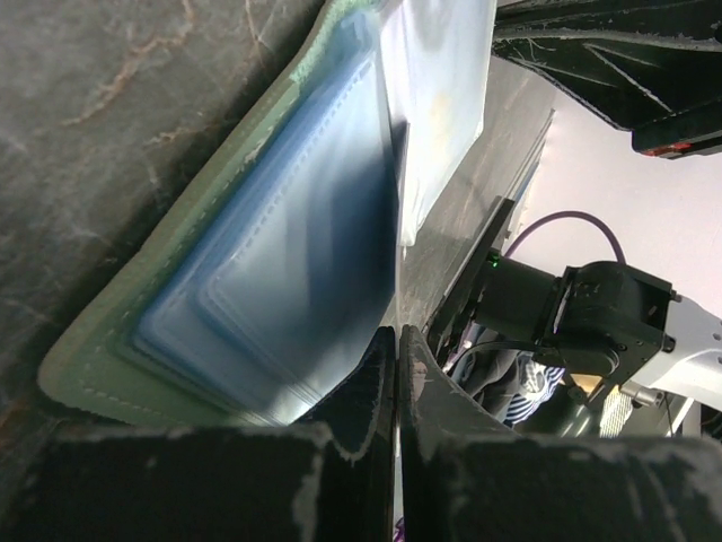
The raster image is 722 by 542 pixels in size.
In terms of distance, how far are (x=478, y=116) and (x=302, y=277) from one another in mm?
111

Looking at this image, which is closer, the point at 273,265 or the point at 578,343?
the point at 273,265

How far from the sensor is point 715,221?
1.887 ft

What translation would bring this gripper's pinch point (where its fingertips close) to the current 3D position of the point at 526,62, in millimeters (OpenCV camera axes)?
(53, -100, 36)

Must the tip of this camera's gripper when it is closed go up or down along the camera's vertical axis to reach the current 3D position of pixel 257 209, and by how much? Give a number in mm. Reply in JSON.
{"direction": "up", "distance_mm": 29}

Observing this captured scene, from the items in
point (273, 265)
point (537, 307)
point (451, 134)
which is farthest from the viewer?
point (537, 307)

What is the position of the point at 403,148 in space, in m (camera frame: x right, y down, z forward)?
(0.011, -0.033, 0.130)

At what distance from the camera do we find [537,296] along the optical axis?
0.378 m

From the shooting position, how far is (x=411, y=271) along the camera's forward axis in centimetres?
22.8

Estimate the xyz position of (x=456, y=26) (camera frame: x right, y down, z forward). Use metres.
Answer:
(0.026, -0.067, 0.131)

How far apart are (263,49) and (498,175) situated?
12.08 inches

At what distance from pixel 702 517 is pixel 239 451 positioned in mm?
30

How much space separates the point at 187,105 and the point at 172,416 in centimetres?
5.2

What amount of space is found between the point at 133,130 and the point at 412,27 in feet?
0.228

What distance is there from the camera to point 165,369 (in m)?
0.080

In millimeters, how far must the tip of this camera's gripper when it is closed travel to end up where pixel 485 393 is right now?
652

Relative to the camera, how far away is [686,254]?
617mm

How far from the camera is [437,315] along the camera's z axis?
1.109 ft

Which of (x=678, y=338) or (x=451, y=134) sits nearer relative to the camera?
(x=451, y=134)

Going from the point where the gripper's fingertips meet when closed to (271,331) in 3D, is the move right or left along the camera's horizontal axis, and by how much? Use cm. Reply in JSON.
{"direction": "left", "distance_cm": 2.9}

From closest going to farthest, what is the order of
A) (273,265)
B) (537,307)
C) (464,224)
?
(273,265)
(464,224)
(537,307)

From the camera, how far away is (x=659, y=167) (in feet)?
1.884

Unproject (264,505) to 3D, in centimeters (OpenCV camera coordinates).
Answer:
(-0.6, 1.5, 3.1)

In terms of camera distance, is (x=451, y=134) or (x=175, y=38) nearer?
(x=175, y=38)

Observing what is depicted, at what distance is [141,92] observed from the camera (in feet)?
0.211

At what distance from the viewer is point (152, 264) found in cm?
7.1

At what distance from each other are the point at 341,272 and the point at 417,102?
0.162 ft
